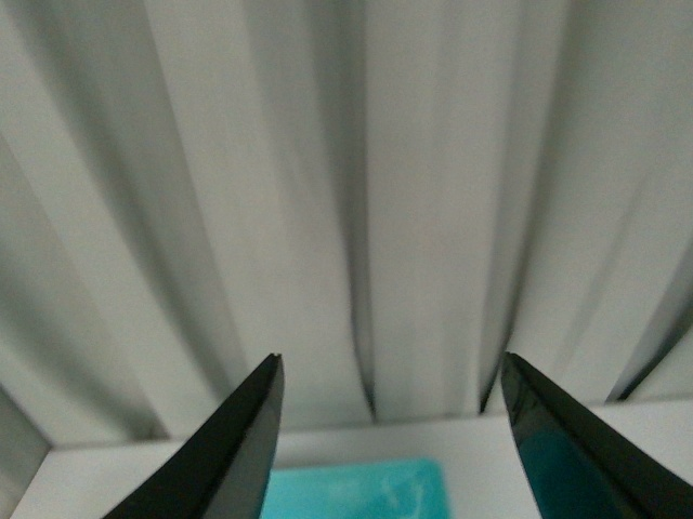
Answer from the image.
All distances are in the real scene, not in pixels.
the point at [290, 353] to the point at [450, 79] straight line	0.257 m
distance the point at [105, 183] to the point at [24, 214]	0.093 m
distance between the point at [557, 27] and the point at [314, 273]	0.223 m
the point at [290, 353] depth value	0.388 m
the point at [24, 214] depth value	0.322 m
